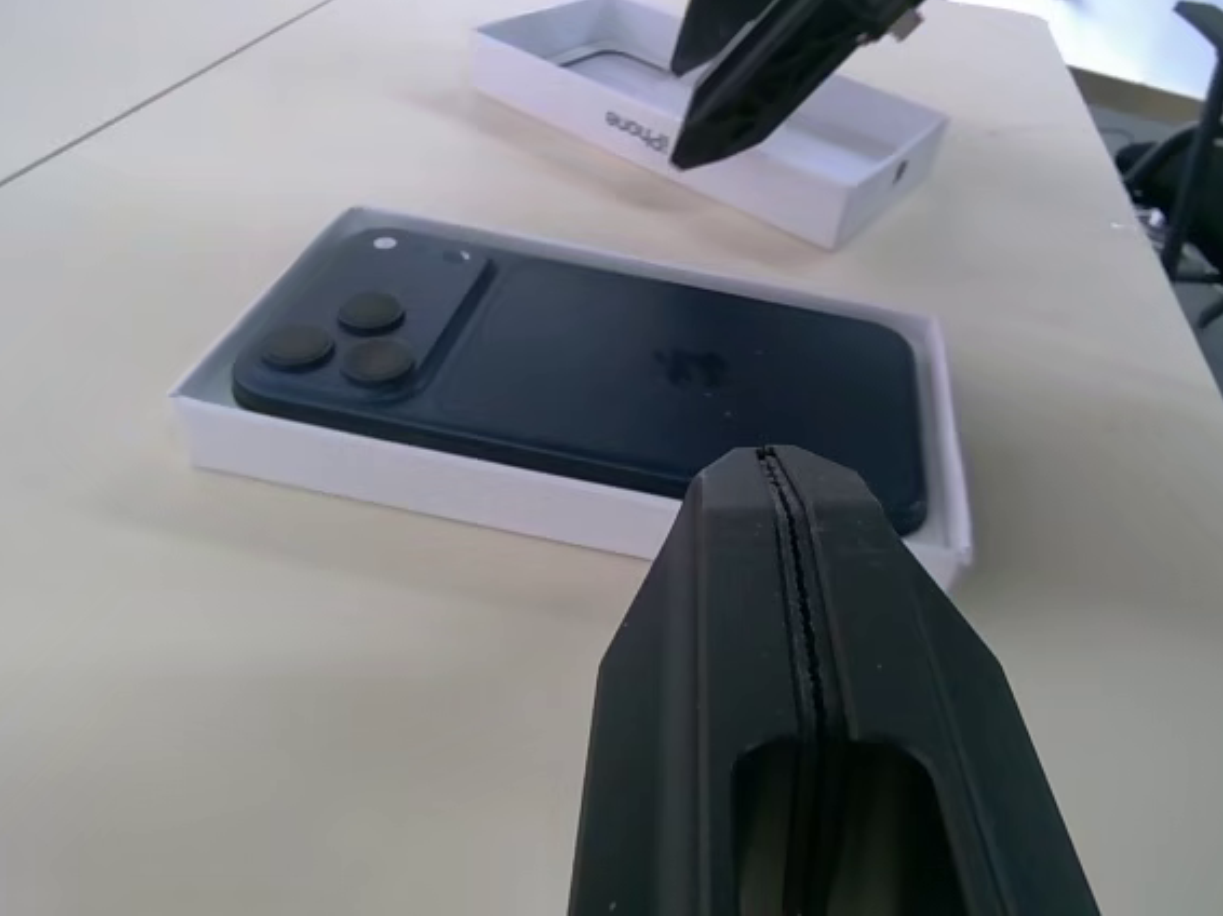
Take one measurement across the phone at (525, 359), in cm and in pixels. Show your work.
True span: about 14.8 cm
Edges: (278, 309), (920, 440)
Span in pixels = sqrt((920 - 278)^2 + (440 - 309)^2) = 655 px
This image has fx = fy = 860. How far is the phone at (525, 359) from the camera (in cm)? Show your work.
Distance = focal length * true span / span in pixels = 860 * 14.8 / 655 = 19.4 cm
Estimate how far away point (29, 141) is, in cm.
29.2
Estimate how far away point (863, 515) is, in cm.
7.6
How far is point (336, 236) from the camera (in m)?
0.22
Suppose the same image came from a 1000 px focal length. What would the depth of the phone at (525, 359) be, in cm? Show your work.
Distance = focal length * true span / span in pixels = 1000 * 14.8 / 655 = 22.6 cm
